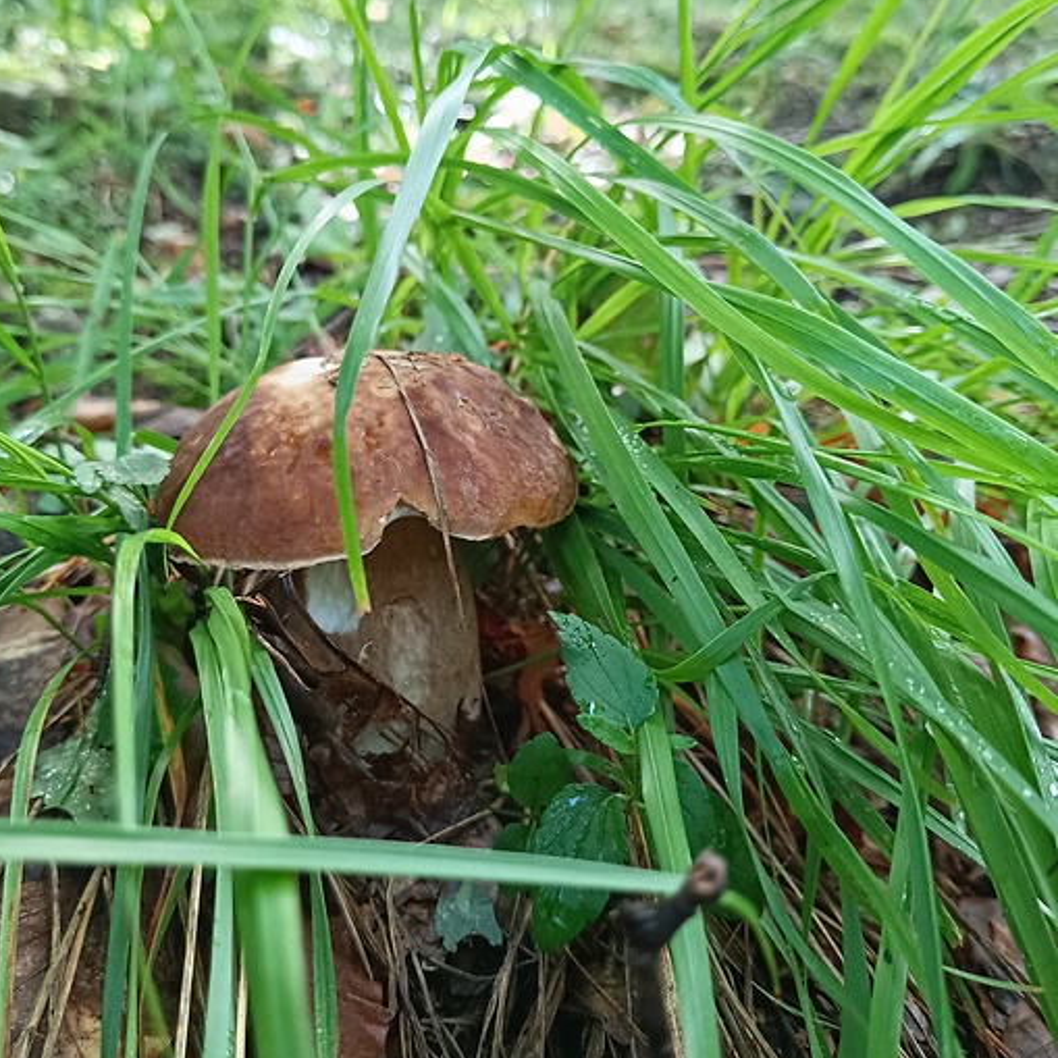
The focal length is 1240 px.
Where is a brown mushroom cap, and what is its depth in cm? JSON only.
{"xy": [391, 462], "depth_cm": 31.3}
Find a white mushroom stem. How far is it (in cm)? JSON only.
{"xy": [406, 620], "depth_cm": 35.0}
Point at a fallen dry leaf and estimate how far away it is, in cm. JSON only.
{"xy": [34, 996], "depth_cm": 28.8}
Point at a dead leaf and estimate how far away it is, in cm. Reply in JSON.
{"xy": [358, 1019], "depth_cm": 29.1}
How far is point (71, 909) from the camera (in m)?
0.30
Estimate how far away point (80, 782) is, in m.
0.31
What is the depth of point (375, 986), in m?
0.30
